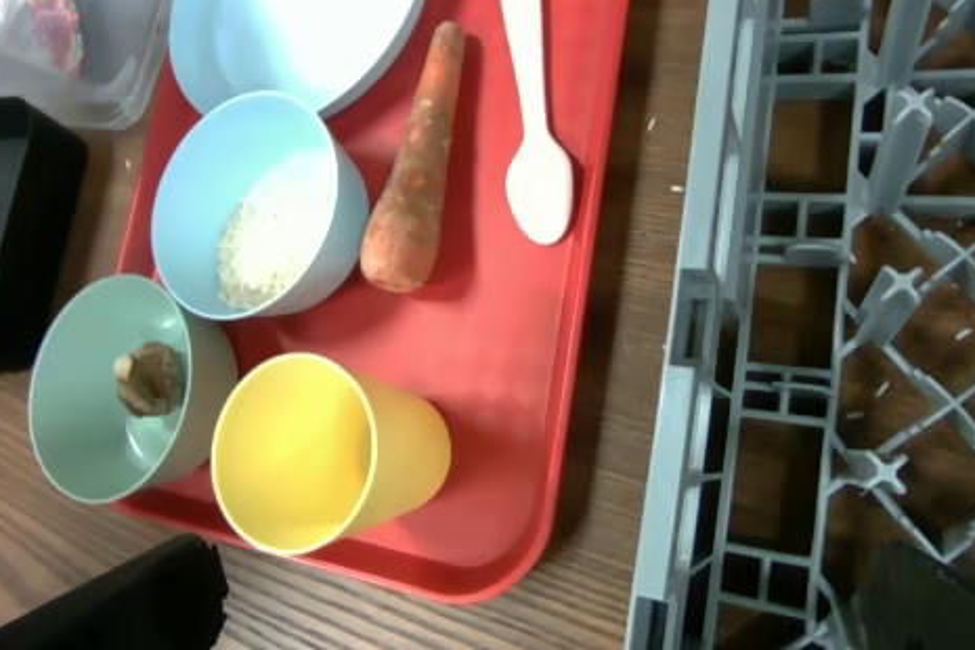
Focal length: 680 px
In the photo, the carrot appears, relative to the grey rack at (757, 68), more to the left.
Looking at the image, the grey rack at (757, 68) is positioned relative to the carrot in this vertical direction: up.
